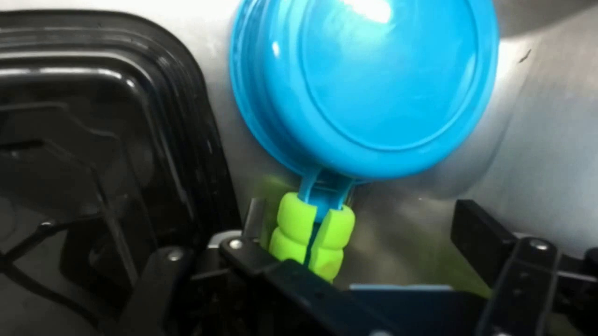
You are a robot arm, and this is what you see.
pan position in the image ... column 374, row 89
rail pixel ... no rail in view
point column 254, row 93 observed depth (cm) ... 14.2
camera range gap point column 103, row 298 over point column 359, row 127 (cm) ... 3.0
